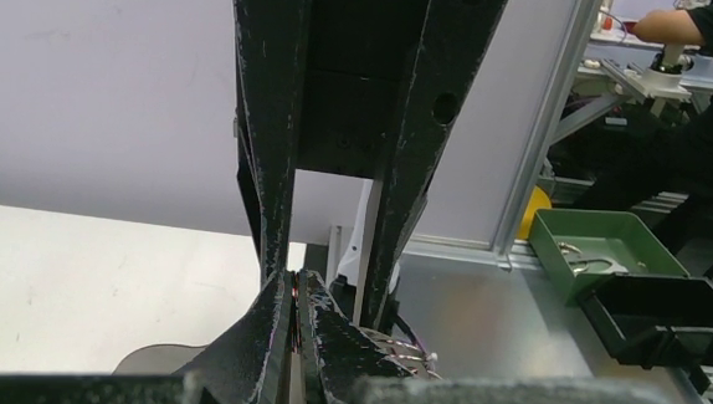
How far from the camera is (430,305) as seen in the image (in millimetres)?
805

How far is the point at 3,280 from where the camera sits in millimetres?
713

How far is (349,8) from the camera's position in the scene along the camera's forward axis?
0.165 m

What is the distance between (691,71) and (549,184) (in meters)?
0.653

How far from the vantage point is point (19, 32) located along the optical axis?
0.773 meters

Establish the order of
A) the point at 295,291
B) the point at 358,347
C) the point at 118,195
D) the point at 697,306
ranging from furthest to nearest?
the point at 118,195 → the point at 697,306 → the point at 295,291 → the point at 358,347

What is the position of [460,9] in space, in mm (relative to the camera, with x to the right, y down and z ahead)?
(28, -54, 155)

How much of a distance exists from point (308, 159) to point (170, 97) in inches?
27.50

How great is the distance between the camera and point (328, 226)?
951 millimetres

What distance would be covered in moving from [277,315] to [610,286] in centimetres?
81.5

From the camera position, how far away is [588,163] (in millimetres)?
2309

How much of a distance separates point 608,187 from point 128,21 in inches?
72.38

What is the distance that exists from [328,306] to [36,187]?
3.198 feet

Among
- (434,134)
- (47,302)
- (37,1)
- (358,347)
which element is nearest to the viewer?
(358,347)

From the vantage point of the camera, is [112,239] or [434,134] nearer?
[434,134]

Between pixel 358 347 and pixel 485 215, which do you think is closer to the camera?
pixel 358 347

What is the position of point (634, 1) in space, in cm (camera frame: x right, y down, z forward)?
(126.8, -91.7, 261.7)

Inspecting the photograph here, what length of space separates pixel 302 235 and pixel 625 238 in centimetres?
57.6

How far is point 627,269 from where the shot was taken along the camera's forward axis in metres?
0.943

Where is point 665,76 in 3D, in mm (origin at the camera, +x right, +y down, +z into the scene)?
(977, -398, 1817)

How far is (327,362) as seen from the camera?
83mm

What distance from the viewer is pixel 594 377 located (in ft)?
2.388
